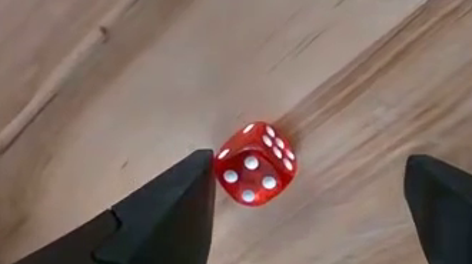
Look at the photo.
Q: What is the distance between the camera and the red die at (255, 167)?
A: That's 4.0 in.
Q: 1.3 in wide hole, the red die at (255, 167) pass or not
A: yes
